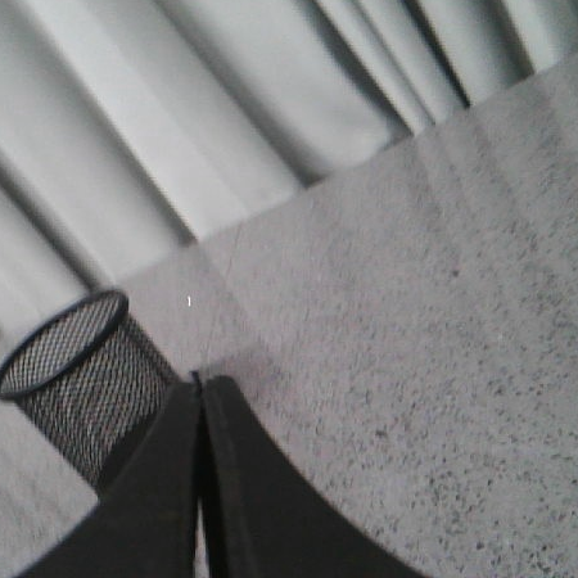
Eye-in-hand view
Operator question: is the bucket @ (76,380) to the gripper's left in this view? yep
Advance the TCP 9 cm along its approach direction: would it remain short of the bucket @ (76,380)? yep
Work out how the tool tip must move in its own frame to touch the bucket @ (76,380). 6.2 cm to the left / 9.7 cm down / 17.4 cm forward
